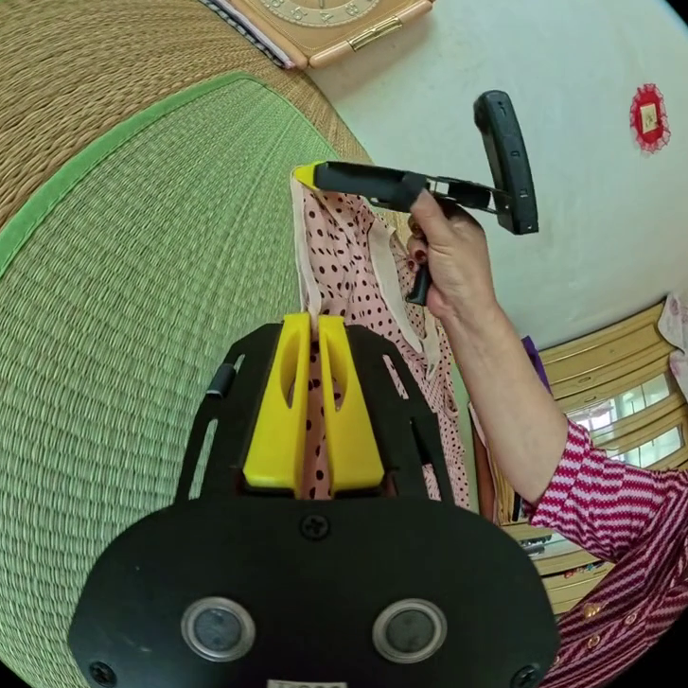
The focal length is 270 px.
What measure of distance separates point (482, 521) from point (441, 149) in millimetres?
828

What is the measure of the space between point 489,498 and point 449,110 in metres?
1.14

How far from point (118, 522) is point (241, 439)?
74mm

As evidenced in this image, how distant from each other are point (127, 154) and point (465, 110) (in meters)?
0.77

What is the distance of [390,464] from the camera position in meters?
0.07

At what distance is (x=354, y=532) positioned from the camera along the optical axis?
0.160ft

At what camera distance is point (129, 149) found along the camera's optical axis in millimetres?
97

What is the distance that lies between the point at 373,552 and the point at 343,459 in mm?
27

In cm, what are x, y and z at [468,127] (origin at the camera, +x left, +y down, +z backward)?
(-35.3, -56.6, -52.8)

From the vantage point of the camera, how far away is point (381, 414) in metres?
0.08

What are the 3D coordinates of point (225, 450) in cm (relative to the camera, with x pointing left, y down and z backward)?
(3.2, 3.0, -6.6)

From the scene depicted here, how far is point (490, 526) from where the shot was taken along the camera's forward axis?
1.95 inches

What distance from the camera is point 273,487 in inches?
2.49

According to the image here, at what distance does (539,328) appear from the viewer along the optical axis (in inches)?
59.37

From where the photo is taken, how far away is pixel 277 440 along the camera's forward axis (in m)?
0.07

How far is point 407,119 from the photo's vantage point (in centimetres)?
52.7

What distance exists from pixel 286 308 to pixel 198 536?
164 millimetres

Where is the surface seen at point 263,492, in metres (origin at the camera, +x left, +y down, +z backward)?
(0.020, 0.040, -0.063)
